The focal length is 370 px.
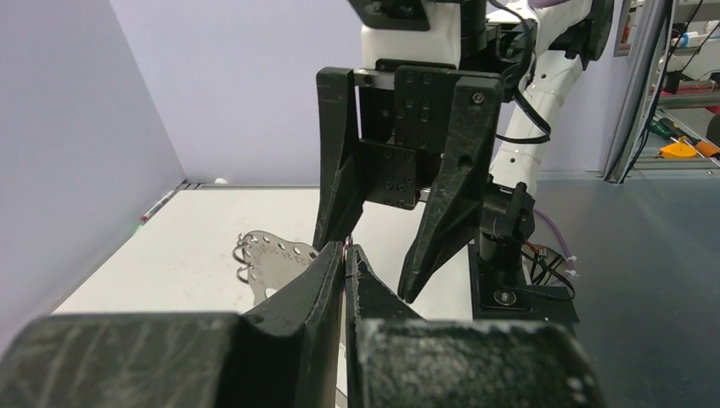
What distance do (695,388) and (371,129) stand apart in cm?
47.6

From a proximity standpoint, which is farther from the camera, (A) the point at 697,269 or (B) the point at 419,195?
(A) the point at 697,269

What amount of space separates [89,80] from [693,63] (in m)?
1.573

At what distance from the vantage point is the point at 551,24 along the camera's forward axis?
0.363 metres

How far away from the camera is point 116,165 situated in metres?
0.805

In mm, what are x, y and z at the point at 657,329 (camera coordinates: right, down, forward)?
(387, 156, 468)

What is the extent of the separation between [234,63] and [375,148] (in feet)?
2.275

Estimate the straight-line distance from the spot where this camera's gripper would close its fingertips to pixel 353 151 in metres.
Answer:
0.095

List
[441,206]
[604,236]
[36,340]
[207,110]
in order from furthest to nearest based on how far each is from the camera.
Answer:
[207,110], [604,236], [441,206], [36,340]

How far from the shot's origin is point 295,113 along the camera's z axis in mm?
848

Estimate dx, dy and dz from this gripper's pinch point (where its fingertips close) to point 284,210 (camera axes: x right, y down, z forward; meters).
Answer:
(-0.155, -0.013, 0.658)

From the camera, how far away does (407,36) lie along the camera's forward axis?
20.4 cm

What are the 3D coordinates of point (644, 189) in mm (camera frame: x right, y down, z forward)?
(562, -38, 712)

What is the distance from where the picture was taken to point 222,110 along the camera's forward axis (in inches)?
34.66

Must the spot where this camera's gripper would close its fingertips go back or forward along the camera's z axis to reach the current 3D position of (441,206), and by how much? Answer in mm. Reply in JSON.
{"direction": "forward", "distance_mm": 46}

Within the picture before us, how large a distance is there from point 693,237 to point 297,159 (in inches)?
31.01

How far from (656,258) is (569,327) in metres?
0.217

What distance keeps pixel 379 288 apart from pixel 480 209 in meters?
0.154

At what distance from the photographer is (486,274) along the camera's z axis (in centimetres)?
57.0

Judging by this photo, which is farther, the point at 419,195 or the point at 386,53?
the point at 419,195

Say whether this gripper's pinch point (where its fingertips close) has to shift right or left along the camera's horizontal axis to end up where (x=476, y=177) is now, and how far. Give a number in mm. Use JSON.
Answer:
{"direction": "right", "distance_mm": 72}

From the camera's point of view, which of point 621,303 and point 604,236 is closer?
point 621,303

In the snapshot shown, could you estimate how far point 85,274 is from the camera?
0.726m

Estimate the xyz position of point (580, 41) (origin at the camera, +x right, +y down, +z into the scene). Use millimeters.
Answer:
(276, -207, 450)

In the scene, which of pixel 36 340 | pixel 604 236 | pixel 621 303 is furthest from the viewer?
pixel 604 236

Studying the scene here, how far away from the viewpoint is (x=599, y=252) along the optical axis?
58.9cm

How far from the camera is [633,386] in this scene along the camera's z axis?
415 millimetres
